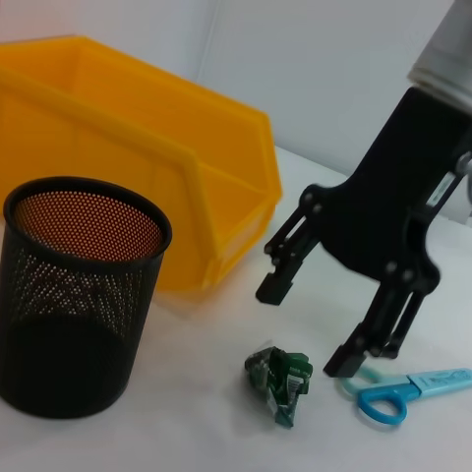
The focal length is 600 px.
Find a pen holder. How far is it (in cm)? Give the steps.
Pixel: (88, 241)
Opposite edges: (67, 417), (91, 180)
Span in pixels = sqrt((91 - 67)^2 + (417 - 180)^2) = 238 px
Actual span: about 12.8 cm
Distance from the camera = focal length * actual span / span in pixels = 600 * 12.8 / 238 = 32.3 cm
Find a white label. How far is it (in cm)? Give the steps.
Pixel: (450, 177)
Opposite edges: (429, 205), (452, 174)
Span in pixels = sqrt((452 - 429)^2 + (205 - 174)^2) = 39 px
Actual span: about 1.8 cm
Distance from the camera = focal length * actual span / span in pixels = 600 * 1.8 / 39 = 27.7 cm
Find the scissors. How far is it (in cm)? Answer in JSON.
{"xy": [397, 390], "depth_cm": 41.1}
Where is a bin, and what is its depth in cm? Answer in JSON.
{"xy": [65, 105], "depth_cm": 39.1}
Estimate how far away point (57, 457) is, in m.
0.298
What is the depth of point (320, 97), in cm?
78.7
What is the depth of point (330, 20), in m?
0.743
